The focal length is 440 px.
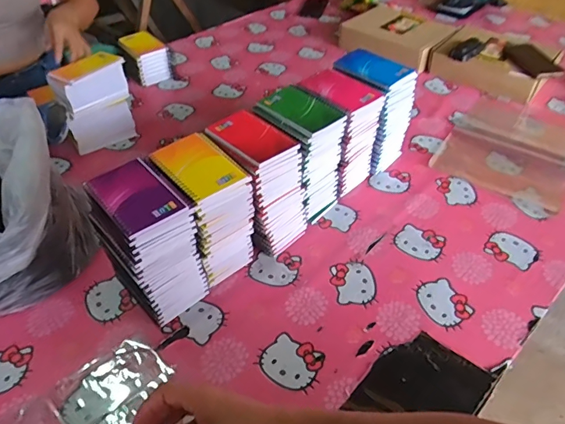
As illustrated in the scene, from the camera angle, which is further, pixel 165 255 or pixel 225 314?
pixel 225 314

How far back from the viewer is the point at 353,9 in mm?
1587

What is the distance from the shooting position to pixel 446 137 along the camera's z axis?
3.338 ft

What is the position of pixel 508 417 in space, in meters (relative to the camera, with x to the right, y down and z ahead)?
(0.746, 0.676, 1.461)

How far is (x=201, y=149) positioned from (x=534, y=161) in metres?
0.75

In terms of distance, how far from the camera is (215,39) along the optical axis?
143.0 centimetres

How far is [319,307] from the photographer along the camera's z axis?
68.8 cm

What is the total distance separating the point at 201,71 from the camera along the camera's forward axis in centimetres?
126.9

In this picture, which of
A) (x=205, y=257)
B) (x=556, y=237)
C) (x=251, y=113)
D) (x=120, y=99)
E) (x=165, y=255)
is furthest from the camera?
(x=120, y=99)

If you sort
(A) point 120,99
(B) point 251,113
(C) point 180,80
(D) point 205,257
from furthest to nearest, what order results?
(C) point 180,80
(A) point 120,99
(B) point 251,113
(D) point 205,257

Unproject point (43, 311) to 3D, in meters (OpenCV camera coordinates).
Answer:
(-0.369, 0.154, 0.685)

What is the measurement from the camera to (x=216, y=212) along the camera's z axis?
611mm

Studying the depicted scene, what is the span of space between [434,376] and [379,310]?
12.0cm

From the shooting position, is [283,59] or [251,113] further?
[283,59]

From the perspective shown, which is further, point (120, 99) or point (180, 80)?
point (180, 80)

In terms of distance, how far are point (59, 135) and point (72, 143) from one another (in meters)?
0.07

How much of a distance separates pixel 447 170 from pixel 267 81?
56.6 cm

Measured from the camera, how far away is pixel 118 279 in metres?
0.72

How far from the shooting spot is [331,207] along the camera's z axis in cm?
85.1

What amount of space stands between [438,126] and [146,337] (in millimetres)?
824

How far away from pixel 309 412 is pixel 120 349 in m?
0.34

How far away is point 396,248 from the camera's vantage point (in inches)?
30.63

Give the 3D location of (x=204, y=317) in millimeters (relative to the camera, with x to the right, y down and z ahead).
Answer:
(-118, 160, 670)
